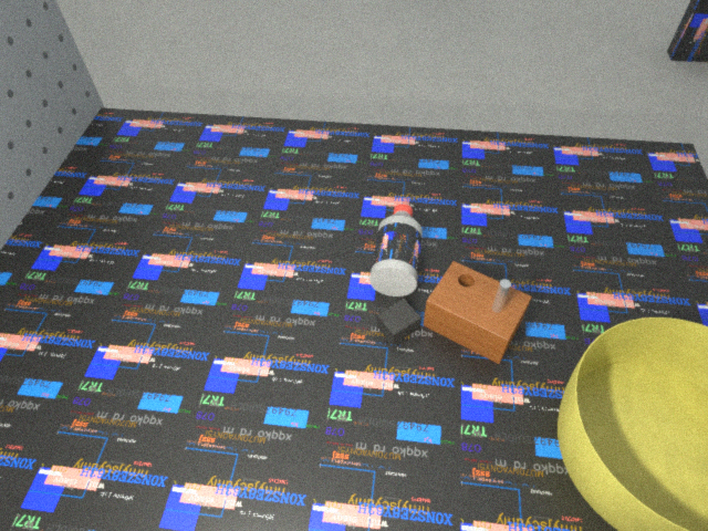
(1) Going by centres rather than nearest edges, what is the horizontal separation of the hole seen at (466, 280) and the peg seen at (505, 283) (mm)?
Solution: 58 mm
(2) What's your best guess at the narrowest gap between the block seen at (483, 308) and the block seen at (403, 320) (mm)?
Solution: 7 mm
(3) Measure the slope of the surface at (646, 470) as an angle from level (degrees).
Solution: 0 deg
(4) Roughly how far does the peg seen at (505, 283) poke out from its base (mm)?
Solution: 55 mm
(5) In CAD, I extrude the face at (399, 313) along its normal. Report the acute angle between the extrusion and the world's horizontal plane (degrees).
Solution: 90 deg
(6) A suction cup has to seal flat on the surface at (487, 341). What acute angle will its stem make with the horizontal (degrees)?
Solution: 0 deg
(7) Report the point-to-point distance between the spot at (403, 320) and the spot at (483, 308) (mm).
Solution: 110 mm
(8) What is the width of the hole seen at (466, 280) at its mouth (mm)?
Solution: 23 mm
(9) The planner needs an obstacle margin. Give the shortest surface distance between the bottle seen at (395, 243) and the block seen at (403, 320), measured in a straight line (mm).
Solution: 22 mm
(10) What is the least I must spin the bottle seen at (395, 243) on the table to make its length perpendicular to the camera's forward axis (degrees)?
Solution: 81 deg
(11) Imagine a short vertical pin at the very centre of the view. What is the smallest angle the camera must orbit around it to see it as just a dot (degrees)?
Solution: 38 deg
